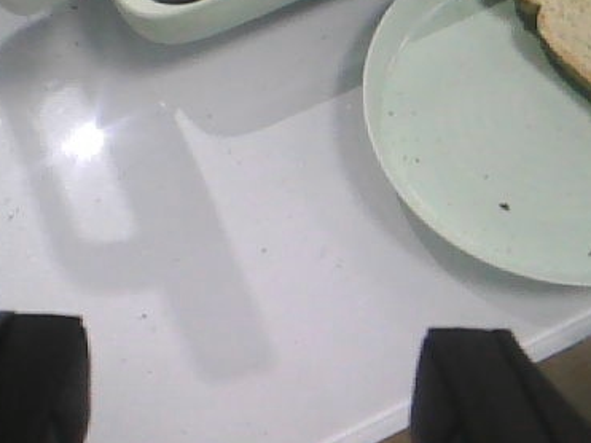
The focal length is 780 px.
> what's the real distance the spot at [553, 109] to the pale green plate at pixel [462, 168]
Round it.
around 5cm
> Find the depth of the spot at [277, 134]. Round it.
around 38cm
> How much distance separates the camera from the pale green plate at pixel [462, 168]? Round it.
around 37cm
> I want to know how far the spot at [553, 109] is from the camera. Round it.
around 38cm
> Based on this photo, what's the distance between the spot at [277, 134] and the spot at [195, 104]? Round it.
around 5cm
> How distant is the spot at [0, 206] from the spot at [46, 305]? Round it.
around 6cm
